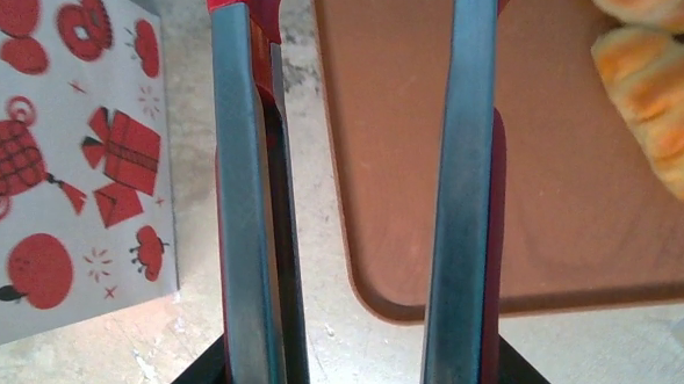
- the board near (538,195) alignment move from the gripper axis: right by 0.11 m, down by 0.06 m
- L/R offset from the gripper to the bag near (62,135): left by 0.16 m
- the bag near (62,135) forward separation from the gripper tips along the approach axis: 0.16 m
